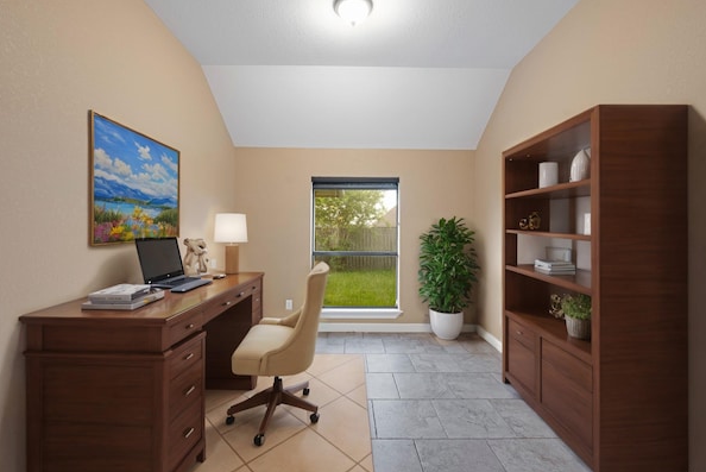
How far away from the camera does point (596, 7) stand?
76.6 inches

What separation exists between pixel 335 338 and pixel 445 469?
2111 mm

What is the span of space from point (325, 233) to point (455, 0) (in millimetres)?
2776

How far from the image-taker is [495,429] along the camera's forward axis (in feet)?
6.40

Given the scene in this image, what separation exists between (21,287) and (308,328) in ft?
4.43

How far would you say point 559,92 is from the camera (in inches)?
90.8

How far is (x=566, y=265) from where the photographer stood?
2.18 meters

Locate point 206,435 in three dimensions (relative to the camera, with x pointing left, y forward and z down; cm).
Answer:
(91, 187, 124)

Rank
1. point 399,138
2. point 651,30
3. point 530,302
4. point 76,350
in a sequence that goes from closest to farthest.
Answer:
1. point 76,350
2. point 651,30
3. point 530,302
4. point 399,138

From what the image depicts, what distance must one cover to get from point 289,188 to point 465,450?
312 cm

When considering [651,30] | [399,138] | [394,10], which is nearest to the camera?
[651,30]

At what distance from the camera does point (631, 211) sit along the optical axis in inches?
59.5

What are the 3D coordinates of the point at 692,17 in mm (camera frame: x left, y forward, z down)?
(-1637, 1433, -1057)

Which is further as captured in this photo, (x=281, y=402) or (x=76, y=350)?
(x=281, y=402)

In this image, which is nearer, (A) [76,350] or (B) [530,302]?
(A) [76,350]

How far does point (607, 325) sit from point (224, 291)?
217 cm

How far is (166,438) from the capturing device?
4.43 feet

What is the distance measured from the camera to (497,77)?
306 centimetres

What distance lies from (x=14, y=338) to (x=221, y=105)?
2744mm

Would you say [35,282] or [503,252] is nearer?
[35,282]

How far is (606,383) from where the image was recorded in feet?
4.99

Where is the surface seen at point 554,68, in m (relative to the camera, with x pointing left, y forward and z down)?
(-1.59, 2.35, -1.33)

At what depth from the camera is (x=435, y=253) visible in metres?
3.56
